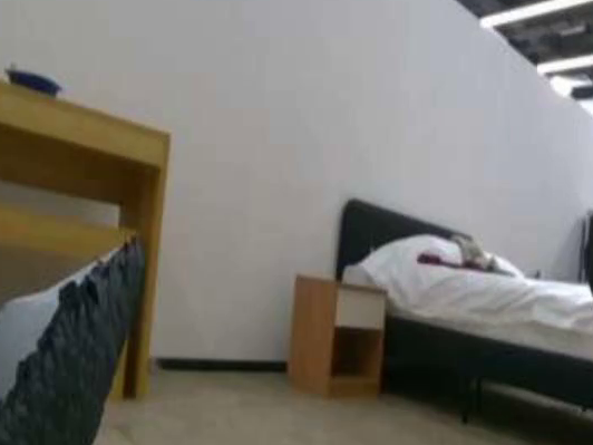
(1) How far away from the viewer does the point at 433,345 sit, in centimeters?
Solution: 265.0 centimeters from the camera.
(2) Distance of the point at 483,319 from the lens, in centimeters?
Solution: That's 245.6 centimeters.
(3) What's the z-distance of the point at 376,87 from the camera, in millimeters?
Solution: I'd say 3414 millimeters.
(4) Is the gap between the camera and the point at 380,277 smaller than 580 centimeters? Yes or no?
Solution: Yes.
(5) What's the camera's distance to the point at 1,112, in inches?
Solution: Looks like 70.4 inches.
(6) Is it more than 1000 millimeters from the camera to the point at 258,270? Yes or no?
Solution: Yes.
